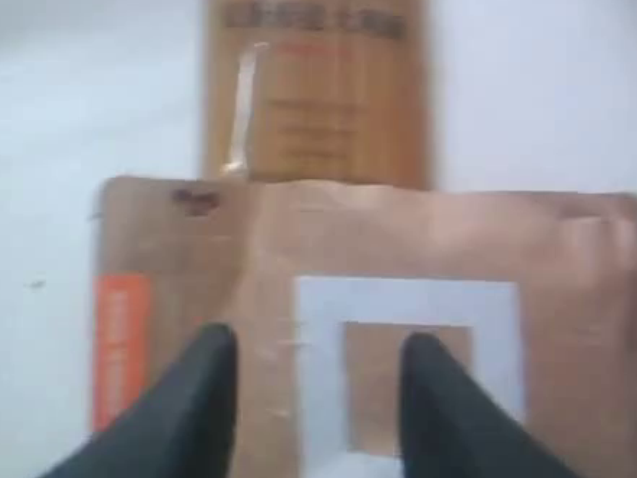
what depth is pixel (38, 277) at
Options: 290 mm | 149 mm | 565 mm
290 mm
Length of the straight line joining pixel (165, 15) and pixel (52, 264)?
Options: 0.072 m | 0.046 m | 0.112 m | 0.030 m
0.112 m
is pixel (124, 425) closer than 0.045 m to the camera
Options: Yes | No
No
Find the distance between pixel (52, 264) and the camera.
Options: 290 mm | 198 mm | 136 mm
290 mm
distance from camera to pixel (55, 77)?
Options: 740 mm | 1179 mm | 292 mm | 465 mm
292 mm
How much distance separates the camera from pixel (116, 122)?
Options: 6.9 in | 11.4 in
11.4 in
